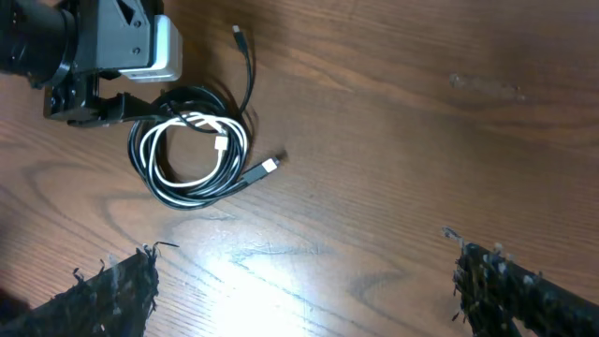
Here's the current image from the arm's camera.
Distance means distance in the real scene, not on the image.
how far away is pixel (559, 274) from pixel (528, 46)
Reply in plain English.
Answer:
Just about 247 millimetres.
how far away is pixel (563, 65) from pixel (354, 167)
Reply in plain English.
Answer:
Just about 250 millimetres.
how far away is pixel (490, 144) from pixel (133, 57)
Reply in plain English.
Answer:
Just about 353 millimetres.
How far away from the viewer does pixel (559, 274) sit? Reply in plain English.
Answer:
I'd say 314 millimetres.
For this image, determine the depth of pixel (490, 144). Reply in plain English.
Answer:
The depth is 330 millimetres.
